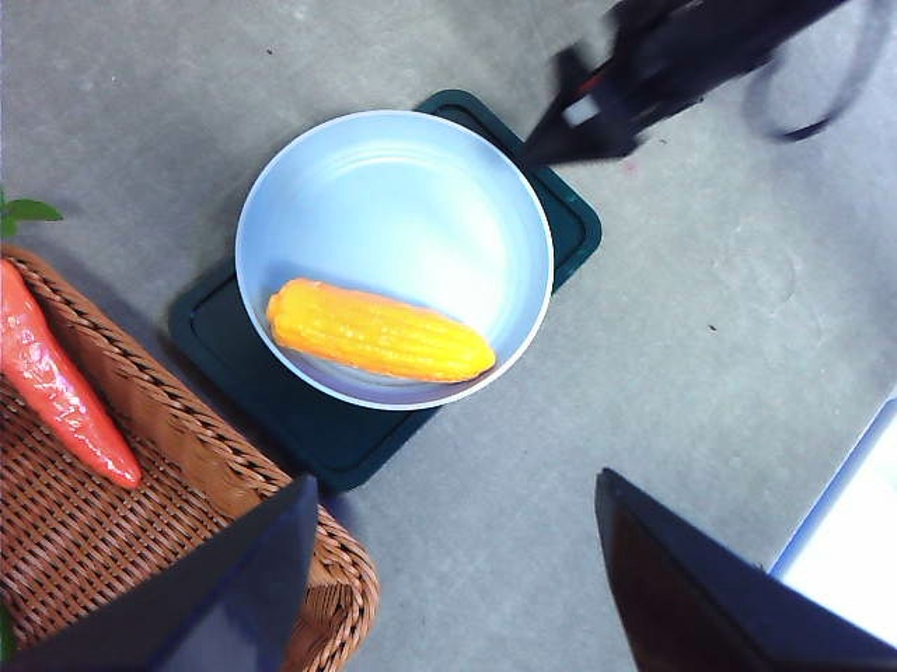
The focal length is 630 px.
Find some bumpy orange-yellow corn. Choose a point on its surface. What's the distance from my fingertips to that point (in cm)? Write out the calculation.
Where the fingertips would meet: pixel (464, 489), depth ≈ 12.3 cm
Bumpy orange-yellow corn: pixel (380, 331), depth ≈ 38.3 cm
Forward = object depth - fingertip depth = 38.3 - 12.3 = 26.0 cm
Right of the fingertips ≈ -4.8 cm
Down from the fingertips ≈ -3.3 cm
Distance = √(forward² + right² + down²) = √(26.0² + (-4.8)² + (-3.3)²) = 26.6 cm
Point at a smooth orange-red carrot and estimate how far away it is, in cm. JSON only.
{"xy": [55, 392], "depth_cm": 33.7}
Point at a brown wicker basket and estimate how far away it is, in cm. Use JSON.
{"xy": [98, 546], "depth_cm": 35.5}
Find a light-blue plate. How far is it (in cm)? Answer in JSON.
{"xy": [407, 195], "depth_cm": 44.9}
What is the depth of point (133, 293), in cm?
40.7
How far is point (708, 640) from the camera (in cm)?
7.8
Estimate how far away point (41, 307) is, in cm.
34.1
